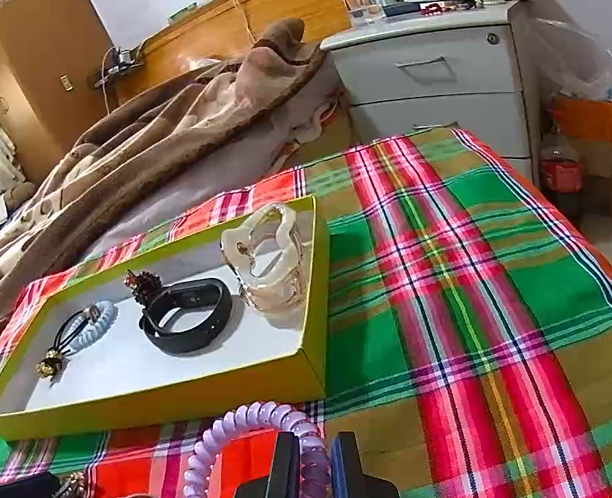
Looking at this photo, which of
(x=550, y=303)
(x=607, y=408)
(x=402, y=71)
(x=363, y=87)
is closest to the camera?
(x=607, y=408)

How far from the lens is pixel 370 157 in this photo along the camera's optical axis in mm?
400

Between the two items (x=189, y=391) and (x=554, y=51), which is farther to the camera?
(x=554, y=51)

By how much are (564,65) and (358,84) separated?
1.693ft

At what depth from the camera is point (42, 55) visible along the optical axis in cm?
166.4

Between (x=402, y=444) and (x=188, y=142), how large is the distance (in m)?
0.698

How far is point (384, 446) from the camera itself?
0.158 meters

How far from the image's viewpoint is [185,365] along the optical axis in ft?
0.803

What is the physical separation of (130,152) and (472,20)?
2.952 feet

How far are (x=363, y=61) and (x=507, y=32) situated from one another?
0.307m

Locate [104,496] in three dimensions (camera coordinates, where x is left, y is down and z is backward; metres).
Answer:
(0.111, 0.127, -0.180)

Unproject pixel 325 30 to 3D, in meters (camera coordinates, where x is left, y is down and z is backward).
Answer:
(-0.057, -0.700, -1.217)

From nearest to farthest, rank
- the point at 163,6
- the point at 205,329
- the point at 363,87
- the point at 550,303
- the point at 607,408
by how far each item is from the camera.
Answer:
the point at 607,408 < the point at 550,303 < the point at 205,329 < the point at 363,87 < the point at 163,6

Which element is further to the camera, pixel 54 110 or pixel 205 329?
pixel 54 110

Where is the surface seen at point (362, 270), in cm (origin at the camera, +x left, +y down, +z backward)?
(-3.5, 1.3, -26.2)

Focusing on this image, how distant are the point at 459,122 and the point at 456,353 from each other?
2.455 ft

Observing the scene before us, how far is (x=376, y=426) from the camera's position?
0.167m

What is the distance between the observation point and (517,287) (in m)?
0.200

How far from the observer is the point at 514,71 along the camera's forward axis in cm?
69.3

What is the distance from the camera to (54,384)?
0.942 feet

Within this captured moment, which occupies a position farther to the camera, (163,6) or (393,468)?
(163,6)

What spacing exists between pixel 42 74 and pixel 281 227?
2112 mm

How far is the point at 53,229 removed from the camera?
62.2 cm
